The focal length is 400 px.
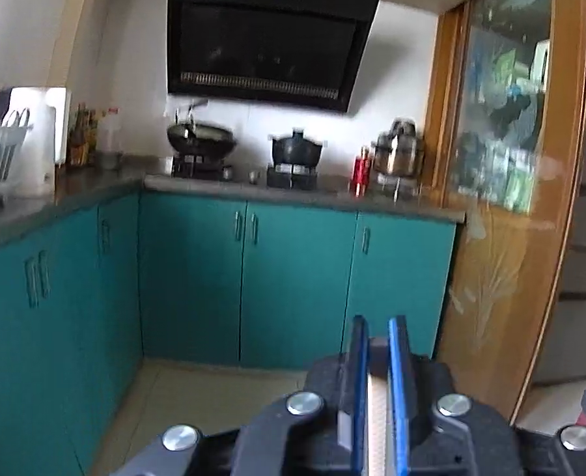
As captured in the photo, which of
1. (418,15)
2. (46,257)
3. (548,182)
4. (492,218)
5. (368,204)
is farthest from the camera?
(418,15)

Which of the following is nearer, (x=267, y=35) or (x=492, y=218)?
(x=492, y=218)

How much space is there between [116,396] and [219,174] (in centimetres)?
92.3

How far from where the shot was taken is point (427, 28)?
1.818 metres

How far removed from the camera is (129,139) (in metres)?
1.835

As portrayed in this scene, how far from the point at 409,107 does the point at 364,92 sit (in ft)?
0.810

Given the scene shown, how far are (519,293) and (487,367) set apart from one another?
1.011ft

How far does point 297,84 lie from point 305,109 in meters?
0.143

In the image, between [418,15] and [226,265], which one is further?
[418,15]

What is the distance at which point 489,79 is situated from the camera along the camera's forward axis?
4.555ft

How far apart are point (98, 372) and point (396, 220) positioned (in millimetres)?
1182

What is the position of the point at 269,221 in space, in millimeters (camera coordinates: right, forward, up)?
(-88, 1474, 61)

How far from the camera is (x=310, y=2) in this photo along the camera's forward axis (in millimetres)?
1426

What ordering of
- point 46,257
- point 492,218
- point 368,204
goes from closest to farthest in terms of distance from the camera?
point 46,257, point 492,218, point 368,204

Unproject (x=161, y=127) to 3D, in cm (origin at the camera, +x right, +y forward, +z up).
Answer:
(-65.6, 183.9, 51.9)

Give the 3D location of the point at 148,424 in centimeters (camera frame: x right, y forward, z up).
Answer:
(-52.2, 121.0, -62.5)

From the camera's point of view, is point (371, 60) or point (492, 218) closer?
point (492, 218)

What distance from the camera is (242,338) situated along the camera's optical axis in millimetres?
1579

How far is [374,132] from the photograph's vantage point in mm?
1918

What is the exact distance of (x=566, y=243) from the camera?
35.67 inches

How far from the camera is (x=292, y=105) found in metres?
1.823

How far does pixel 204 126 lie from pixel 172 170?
22.6 centimetres

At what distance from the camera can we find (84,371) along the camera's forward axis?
982 millimetres
